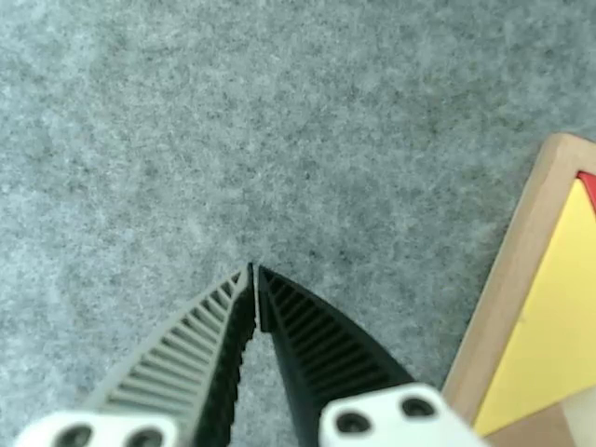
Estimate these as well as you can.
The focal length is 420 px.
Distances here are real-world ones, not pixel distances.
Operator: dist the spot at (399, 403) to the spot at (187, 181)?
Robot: Roughly 10.3 cm in a straight line.
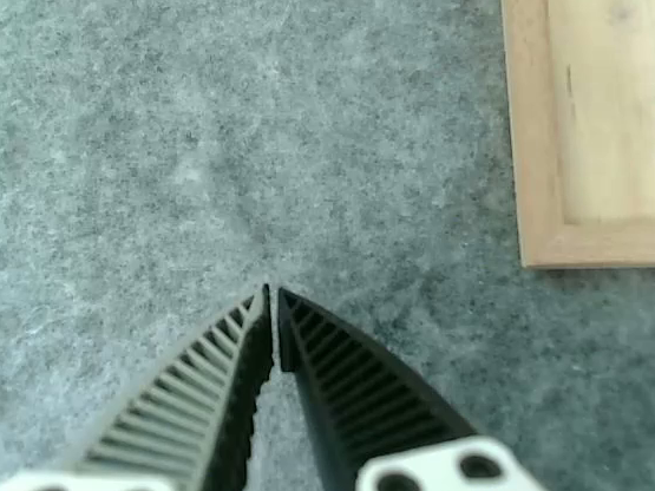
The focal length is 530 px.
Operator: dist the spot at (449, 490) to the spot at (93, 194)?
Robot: Roughly 13.9 cm in a straight line.
